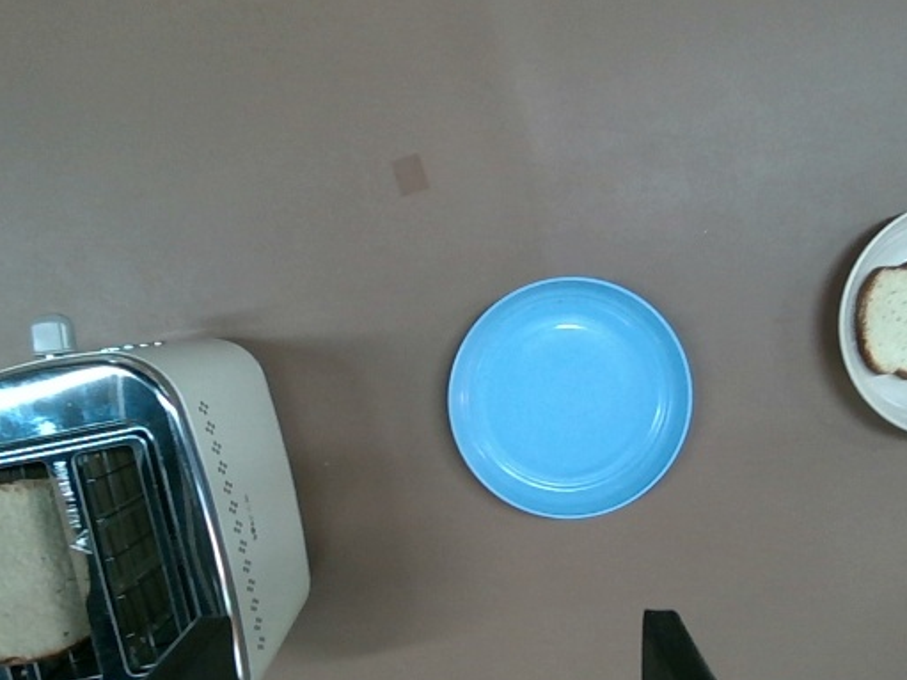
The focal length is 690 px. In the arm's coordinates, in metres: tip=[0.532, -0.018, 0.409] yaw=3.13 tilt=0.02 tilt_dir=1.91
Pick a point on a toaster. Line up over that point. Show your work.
Toaster: pixel (155, 437)
Where the gripper would land: (470, 388)
Gap right in the picture ≈ -0.180 m
Gap up in the picture ≈ -0.001 m
Picture right, in the arm's axes = (cos(yaw), sin(yaw)) = (cos(3.13), sin(3.13)) = (-1.000, 0.012)
Picture up, in the arm's axes = (-sin(yaw), cos(yaw)) = (-0.012, -1.000)
Move = gap right · picture right + gap up · picture up = -0.180 · (-1.000, 0.012) + (-0.001) · (-0.012, -1.000) = (0.180, -0.001) m
Target = tip + move = (0.532, -0.018) + (0.180, -0.001) = (0.712, -0.019) m
Length of the move = √(0.180² + (-0.001)²) = 0.180 m
Lined up before moving (within 0.02 m)? 0.180 ≥ 0.02, so no
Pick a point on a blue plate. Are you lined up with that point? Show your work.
Blue plate: pixel (570, 377)
Where the gripper would land: (470, 388)
Gap right in the picture ≈ 0.083 m
Gap up in the picture ≈ 0.006 m
Picture right, in the arm's axes = (cos(yaw), sin(yaw)) = (cos(3.13), sin(3.13)) = (-1.000, 0.012)
Picture up, in the arm's axes = (-sin(yaw), cos(yaw)) = (-0.012, -1.000)
Move = gap right · picture right + gap up · picture up = 0.083 · (-1.000, 0.012) + 0.006 · (-0.012, -1.000) = (-0.083, -0.005) m
Target = tip + move = (0.532, -0.018) + (-0.083, -0.005) = (0.449, -0.023) m
Length of the move = √((-0.083)² + (-0.005)²) = 0.083 m
Lined up (within 0.02 m)? 0.083 ≥ 0.02, so no
